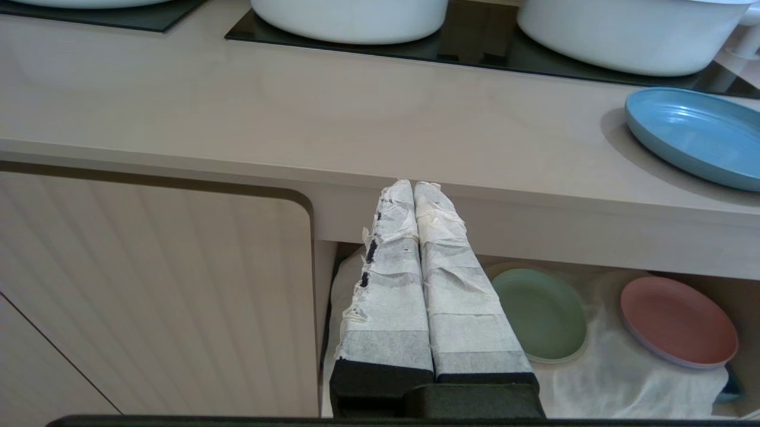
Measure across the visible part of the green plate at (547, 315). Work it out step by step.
Physical span ≈ 19.5 cm
Edge pixels: (523, 268), (569, 359)
Span in the image = √((569 − 523)² + (359 − 268)²) = 102 px
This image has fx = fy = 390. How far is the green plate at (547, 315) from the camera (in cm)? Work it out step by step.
Depth = focal length × physical span ÷ span in the image = 390 × 19.5 ÷ 102 = 74.6 cm
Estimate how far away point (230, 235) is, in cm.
40.7
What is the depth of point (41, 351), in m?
0.618
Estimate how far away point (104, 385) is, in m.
0.701
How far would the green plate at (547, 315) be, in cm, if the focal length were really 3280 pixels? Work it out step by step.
Depth = focal length × physical span ÷ span in the image = 3280 × 19.5 ÷ 102 = 627.1 cm
